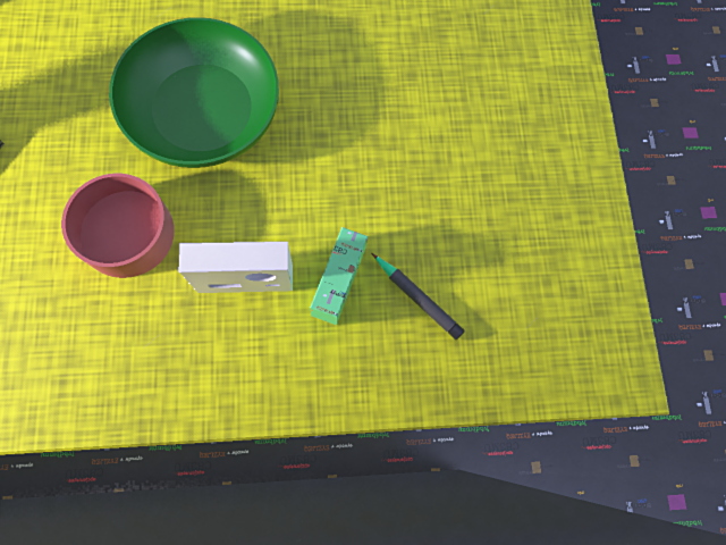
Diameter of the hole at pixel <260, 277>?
~2 centimeters

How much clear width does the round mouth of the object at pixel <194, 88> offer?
~14 centimeters

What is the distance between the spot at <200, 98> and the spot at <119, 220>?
~13 centimeters

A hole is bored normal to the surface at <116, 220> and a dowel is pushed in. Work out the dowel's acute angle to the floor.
~90 deg

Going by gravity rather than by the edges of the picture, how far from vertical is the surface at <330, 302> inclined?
~90 deg

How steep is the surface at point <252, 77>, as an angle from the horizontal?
~32 deg

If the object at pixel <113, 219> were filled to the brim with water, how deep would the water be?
~3 centimeters

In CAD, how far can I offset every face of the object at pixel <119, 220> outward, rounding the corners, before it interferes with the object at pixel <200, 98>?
~2 centimeters

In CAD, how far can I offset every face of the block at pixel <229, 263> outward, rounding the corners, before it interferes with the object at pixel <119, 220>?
~3 centimeters

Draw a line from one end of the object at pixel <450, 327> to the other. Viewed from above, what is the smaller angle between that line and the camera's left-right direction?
~44 deg

